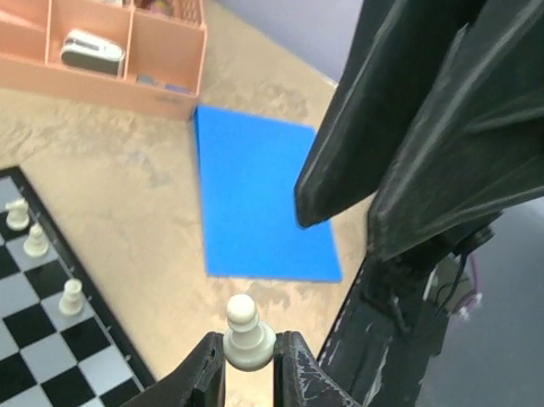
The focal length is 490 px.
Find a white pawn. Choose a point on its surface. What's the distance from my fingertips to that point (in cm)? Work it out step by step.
Where the fingertips would meet: pixel (257, 343), depth ≈ 14.8 cm
White pawn: pixel (250, 336), depth ≈ 12.8 cm
Ahead = object depth - fingertip depth = 12.8 - 14.8 = -2.0 cm
Right of the fingertips ≈ -0.1 cm
Down from the fingertips ≈ -0.5 cm
Total distance = √(ahead² + right² + down²) = √((-2.0)² + (-0.1)² + (-0.5)²) = 2.1 cm
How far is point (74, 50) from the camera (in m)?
0.51
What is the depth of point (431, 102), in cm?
11.3
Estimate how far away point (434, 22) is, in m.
0.14
